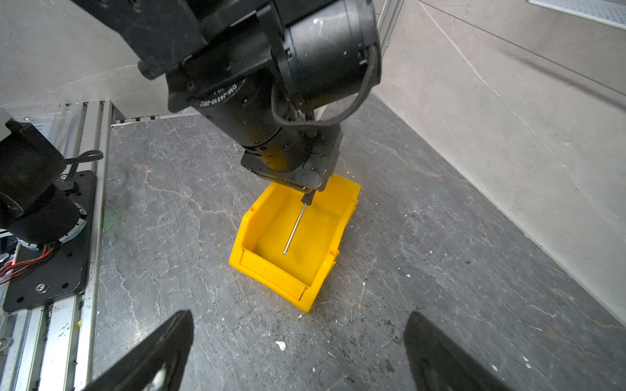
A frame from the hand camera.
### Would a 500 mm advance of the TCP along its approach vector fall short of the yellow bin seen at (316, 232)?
no

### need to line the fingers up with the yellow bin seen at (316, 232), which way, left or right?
Right, that's it.

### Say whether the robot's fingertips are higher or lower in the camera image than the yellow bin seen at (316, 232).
In the camera image, the robot's fingertips appear lower than the yellow bin seen at (316, 232).

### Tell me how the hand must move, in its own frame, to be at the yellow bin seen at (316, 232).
Shift 30 mm to the right, 131 mm down and 240 mm forward.

